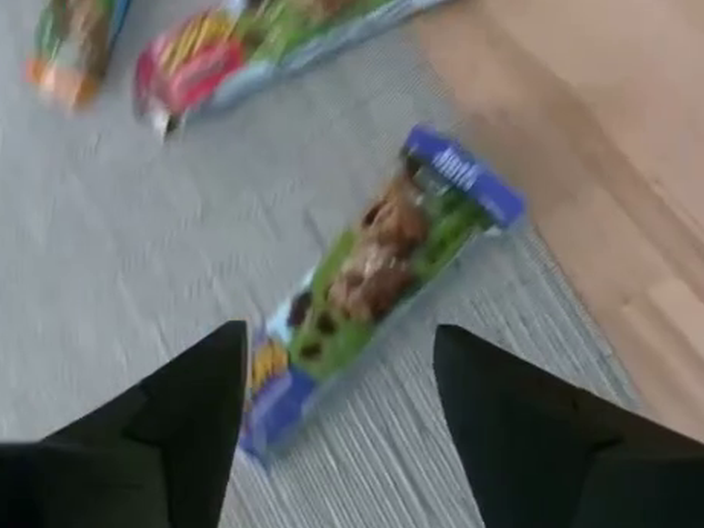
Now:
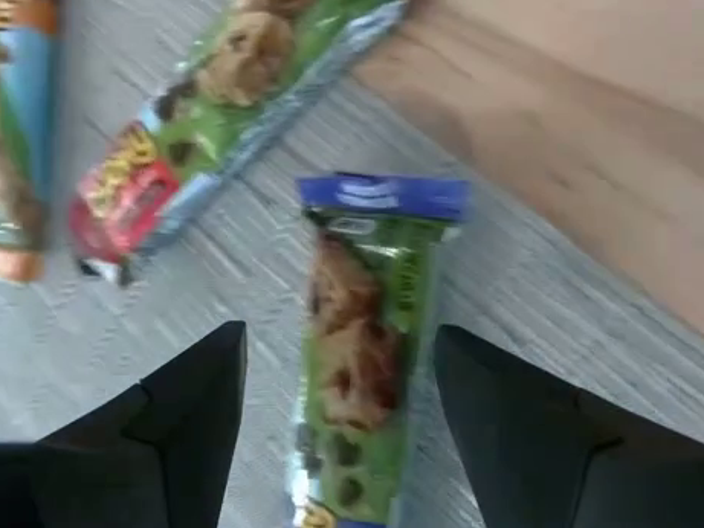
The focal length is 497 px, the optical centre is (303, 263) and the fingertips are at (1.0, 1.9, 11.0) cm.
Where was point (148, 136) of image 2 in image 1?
[231, 19]
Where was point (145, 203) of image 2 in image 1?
[209, 73]
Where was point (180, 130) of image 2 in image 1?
[260, 23]
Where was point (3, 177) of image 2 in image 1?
[88, 9]
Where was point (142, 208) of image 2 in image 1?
[205, 76]
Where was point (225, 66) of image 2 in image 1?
out of view
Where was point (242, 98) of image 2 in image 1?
[319, 12]
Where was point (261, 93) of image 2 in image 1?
[336, 13]
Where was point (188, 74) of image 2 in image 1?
out of view
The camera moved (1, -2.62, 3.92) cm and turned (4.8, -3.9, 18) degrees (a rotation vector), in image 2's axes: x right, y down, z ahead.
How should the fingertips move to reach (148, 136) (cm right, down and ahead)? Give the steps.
Same point in image 1: (231, 19)
Lens distortion: small
Corrected for the turn = (231, 19) rotated by (-4.8, 3.9, -18) degrees = (205, 98)
Parallax in x = 205 - 148 = 57 px
Pixels from centre = 205 - 303 = -98 px
Depth = (focal length × move right - pixels from centre × move ahead) / parallax = (497 × 1 - (-98) × 3.92) / 57 = (497 - (-384.16)) / 57 = 881.16 / 57 = 15.5 cm
Right of the camera = (x - centre x) × depth / focal length = (148 - 303) × 15.5 / 497 = -4.8 cm
Down from the camera = (y - centre y) × depth / focal length = (136 - 263) × 15.5 / 497 = -4.0 cm
From the fingertips = (right, down, depth) - fingertips = (-4.8, -4.0, 15.5) - (1.0, 1.9, 11.0) = (-5.8, -5.9, 4.5) cm
If I closed now, would that point be between the fingertips? no
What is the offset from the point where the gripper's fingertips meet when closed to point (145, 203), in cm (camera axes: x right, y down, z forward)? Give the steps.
Same point in image 1: (209, 73)
Lens distortion: small
Corrected for the turn = (209, 73) rotated by (-4.8, 3.9, -18) degrees = (200, 152)
Parallax in x = 200 - 145 = 55 px
Pixels from centre = 200 - 303 = -103 px
Depth = (focal length × move right - pixels from centre × move ahead) / parallax = (497 × 1 - (-103) × 3.92) / 55 = (497 - (-403.76)) / 55 = 900.76 / 55 = 16.4 cm
Right of the camera = (x - centre x) × depth / focal length = (145 - 303) × 16.4 / 497 = -5.2 cm
Down from the camera = (y - centre y) × depth / focal length = (203 - 263) × 16.4 / 497 = -2.0 cm
From the fingertips = (right, down, depth) - fingertips = (-5.2, -2.0, 16.4) - (1.0, 1.9, 11.0) = (-6.2, -3.9, 5.4) cm
If I closed now, would that point be between the fingertips? no
